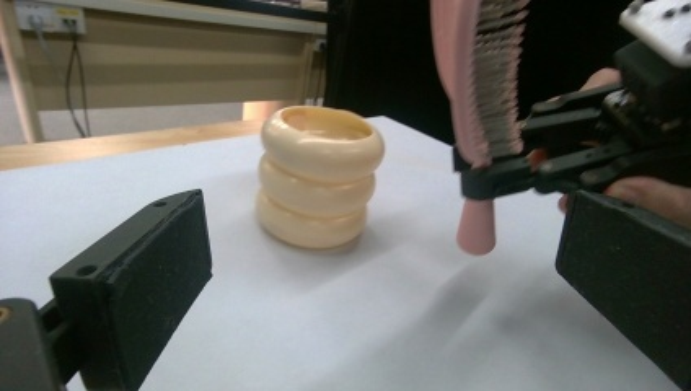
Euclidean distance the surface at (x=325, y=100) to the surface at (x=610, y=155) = 4.9 feet
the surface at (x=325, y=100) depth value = 5.3 feet
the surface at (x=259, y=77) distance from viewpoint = 5.5 feet
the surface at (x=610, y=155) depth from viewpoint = 0.6 feet
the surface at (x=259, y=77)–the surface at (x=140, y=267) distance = 5.8 feet
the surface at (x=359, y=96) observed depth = 4.7 feet
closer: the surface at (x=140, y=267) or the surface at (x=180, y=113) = The surface at (x=140, y=267)
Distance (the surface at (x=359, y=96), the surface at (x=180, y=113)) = 3.9 feet
